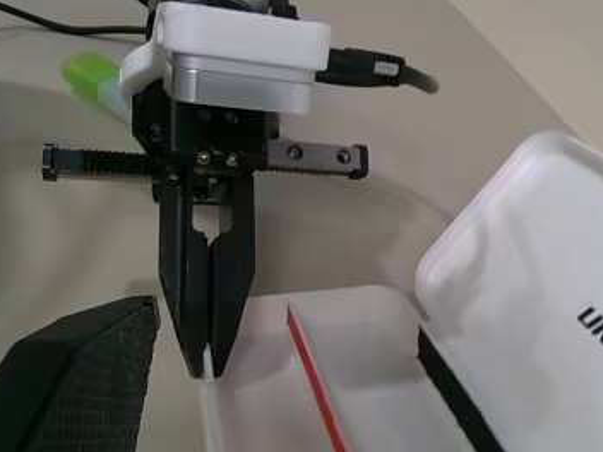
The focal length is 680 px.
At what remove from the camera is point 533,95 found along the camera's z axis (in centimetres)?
48.2

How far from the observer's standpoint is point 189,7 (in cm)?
19.4

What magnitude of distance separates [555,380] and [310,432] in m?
0.090

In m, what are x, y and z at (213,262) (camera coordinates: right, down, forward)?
(-0.032, 0.014, 0.252)

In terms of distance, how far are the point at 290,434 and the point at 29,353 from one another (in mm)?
174

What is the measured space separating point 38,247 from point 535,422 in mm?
217

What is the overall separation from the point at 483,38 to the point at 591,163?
1.056 ft

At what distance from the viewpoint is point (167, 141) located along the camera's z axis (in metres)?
0.239

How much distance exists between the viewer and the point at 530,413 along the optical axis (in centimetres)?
23.8

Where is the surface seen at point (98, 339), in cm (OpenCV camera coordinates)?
(-2.4, 1.3, 7.9)

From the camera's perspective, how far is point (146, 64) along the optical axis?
22.6 cm

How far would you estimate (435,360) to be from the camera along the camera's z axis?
0.867ft

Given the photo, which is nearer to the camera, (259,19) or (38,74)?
(259,19)

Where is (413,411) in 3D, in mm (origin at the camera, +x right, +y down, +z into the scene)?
(42, 70, 250)

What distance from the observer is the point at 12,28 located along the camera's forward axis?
17.77 inches

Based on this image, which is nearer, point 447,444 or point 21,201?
point 447,444

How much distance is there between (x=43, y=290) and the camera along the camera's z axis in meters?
0.278

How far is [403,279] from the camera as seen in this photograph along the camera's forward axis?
310 mm

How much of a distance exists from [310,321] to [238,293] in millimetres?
43

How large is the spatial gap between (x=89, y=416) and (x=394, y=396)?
19.3 centimetres

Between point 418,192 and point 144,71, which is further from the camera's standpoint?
point 418,192
